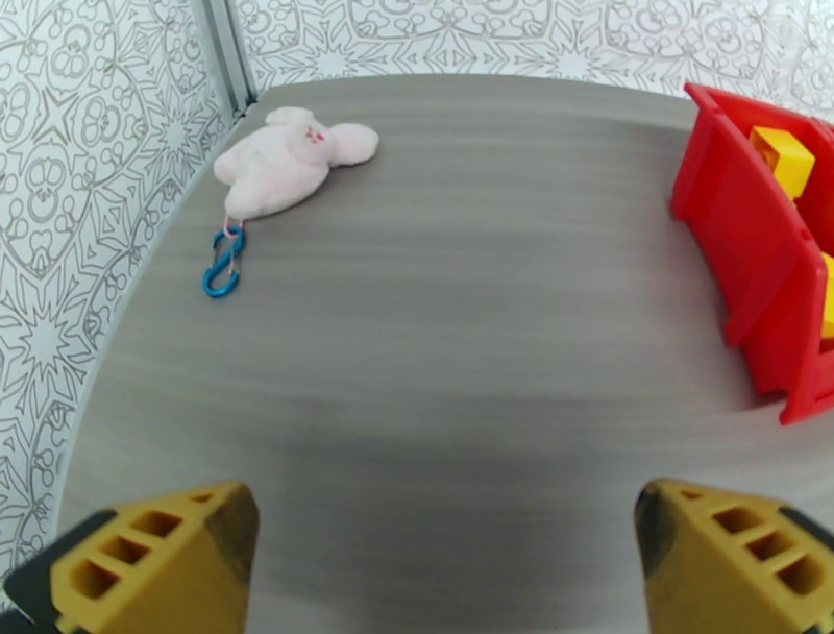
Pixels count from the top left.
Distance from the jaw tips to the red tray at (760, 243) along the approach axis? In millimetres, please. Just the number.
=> 91
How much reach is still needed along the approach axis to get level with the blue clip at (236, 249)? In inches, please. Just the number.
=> 6.4
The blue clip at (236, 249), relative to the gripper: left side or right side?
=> left
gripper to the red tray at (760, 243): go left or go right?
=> right
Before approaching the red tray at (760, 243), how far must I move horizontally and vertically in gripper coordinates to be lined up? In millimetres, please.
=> 146 right / 38 up
